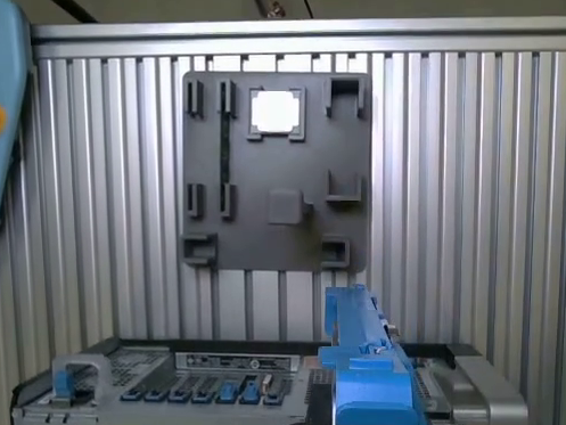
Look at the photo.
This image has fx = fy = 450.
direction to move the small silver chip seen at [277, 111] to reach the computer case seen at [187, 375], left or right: left
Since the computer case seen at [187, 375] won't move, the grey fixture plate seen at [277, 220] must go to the left in the image to meet it.
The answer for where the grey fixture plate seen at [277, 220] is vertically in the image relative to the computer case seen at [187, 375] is up.
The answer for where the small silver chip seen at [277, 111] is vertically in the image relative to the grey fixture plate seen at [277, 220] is up.
